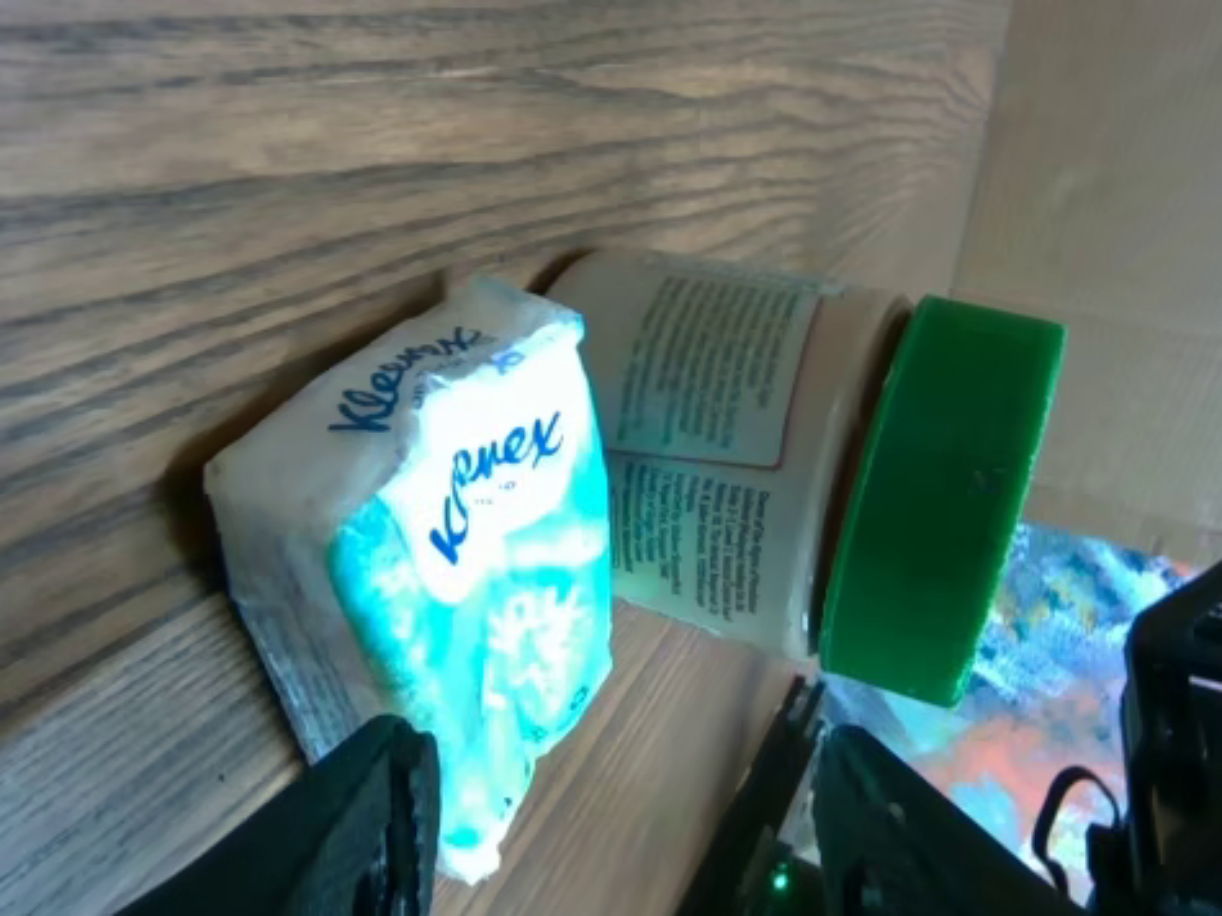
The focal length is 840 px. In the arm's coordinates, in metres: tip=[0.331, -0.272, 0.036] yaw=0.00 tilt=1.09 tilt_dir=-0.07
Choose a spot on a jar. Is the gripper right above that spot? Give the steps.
Jar: pixel (819, 412)
Spot straight below the gripper: (466, 697)
Error right in the picture ≈ 0.052 m
Error up in the picture ≈ 0.023 m
Picture right, in the arm's axes = (cos(yaw), sin(yaw)) = (cos(0.00), sin(0.00)) = (1.000, 0.000)
Picture up, in the arm's axes = (-sin(yaw), cos(yaw)) = (0.000, 1.000)
Move = error right × picture right + error up × picture up = 0.052 × (1.000, 0.000) + 0.023 × (0.000, 1.000) = (0.052, 0.023) m
New position = tip + move = (0.331, -0.272) + (0.052, 0.023) = (0.383, -0.249) m
Length of the move = √(0.052² + 0.023²) = 0.057 m
Lined up (within 0.02 m)? 0.057 ≥ 0.02, so no
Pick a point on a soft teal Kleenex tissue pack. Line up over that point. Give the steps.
Soft teal Kleenex tissue pack: pixel (407, 497)
Spot straight below the gripper: (466, 697)
Error right in the picture ≈ -0.001 m
Error up in the picture ≈ 0.028 m
Picture right, in the arm's axes = (cos(yaw), sin(yaw)) = (cos(0.00), sin(0.00)) = (1.000, 0.000)
Picture up, in the arm's axes = (-sin(yaw), cos(yaw)) = (0.000, 1.000)
Move = error right × picture right + error up × picture up = -0.001 × (1.000, 0.000) + 0.028 × (0.000, 1.000) = (-0.001, 0.028) m
New position = tip + move = (0.331, -0.272) + (-0.001, 0.028) = (0.330, -0.244) m
Length of the move = √((-0.001)² + 0.028²) = 0.028 m
Lined up already (within 0.02 m)? 0.028 ≥ 0.02, so no
